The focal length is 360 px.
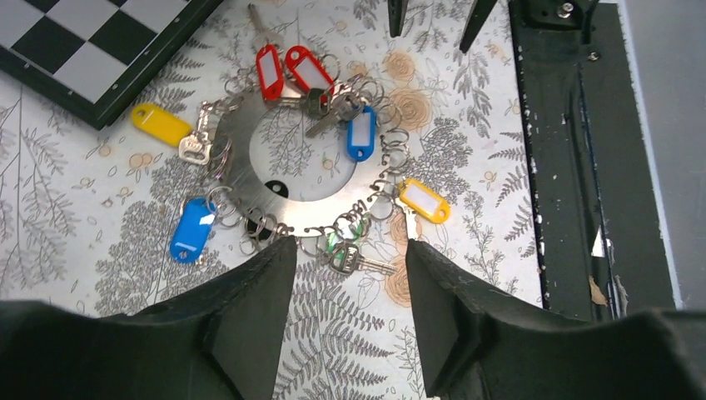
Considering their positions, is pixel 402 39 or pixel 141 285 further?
pixel 402 39

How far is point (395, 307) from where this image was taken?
27.6 centimetres

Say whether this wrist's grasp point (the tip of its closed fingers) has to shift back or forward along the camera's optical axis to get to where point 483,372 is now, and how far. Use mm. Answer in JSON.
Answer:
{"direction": "back", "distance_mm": 85}

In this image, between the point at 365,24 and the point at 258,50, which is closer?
the point at 258,50

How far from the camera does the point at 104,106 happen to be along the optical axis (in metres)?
0.255

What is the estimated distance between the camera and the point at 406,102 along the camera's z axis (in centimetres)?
31.5

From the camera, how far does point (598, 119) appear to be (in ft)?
1.107

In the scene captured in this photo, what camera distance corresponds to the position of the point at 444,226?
0.970ft

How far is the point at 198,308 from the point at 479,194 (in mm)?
272

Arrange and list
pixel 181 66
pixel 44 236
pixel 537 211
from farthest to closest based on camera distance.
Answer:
pixel 537 211
pixel 181 66
pixel 44 236

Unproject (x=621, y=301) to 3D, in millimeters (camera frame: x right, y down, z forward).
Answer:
(226, 83, 300)

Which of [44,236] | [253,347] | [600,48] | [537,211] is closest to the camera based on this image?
[253,347]

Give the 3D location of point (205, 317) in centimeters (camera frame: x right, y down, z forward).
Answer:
(-2.9, 2.2, 7.0)

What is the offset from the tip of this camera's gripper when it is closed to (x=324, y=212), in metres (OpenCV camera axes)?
(-0.022, -0.012, 0.132)

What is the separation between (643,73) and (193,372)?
46.6cm

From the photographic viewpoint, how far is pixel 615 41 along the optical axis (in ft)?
1.185

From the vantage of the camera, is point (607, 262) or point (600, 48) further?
point (600, 48)

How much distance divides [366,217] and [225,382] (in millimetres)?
217

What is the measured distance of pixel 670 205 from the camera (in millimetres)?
329

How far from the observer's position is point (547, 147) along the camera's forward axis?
0.326m

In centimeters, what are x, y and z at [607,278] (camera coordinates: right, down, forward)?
(21.8, 6.4, 30.5)

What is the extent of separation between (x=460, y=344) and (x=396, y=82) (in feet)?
0.912

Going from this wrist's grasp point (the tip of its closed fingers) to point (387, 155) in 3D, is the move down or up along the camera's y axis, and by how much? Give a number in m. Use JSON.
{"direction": "up", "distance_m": 0.059}

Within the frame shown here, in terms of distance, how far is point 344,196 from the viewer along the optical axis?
0.286 meters

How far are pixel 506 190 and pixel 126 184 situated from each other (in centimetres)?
30.6

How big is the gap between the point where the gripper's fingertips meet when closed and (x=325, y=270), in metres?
0.131

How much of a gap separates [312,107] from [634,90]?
32.1 centimetres
